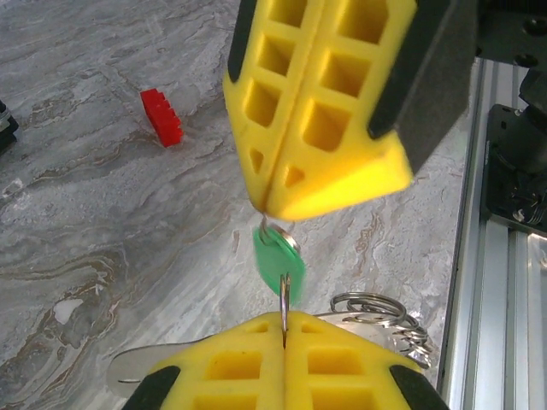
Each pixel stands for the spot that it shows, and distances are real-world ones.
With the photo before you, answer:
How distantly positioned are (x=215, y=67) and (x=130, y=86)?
0.116 m

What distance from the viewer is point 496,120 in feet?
1.410

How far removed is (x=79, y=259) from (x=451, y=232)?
353mm

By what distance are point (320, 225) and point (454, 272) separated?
5.24 inches

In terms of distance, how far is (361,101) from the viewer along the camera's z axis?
0.225 ft

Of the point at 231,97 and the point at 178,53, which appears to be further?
the point at 178,53

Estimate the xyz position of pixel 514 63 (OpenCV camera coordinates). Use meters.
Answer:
(0.073, -0.044, 0.102)

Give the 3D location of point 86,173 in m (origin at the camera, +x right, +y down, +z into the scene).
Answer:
(-0.199, -0.033, 0.346)

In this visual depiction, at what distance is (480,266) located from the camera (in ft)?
1.046

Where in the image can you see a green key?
(279, 256)

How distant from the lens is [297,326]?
0.081m

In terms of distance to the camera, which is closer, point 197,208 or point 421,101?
point 421,101

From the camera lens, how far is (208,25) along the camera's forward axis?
52.9 centimetres

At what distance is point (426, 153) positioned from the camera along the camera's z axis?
90mm

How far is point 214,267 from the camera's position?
298mm

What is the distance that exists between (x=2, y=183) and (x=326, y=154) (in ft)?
1.266

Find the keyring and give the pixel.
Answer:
(380, 312)

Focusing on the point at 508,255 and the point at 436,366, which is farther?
the point at 508,255

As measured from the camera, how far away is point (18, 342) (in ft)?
0.828
